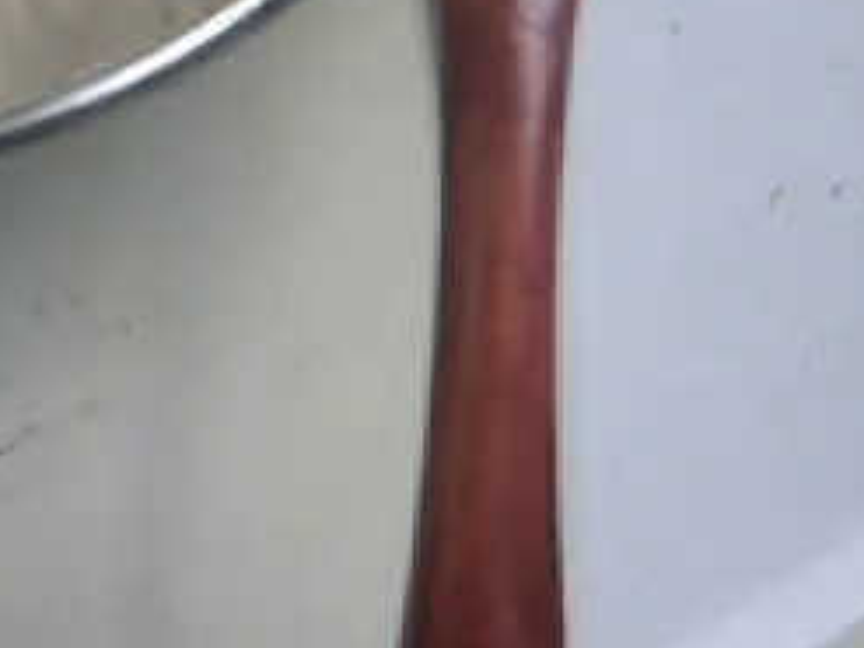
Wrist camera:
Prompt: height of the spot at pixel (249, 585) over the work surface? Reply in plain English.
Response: It's 0.0 inches up.

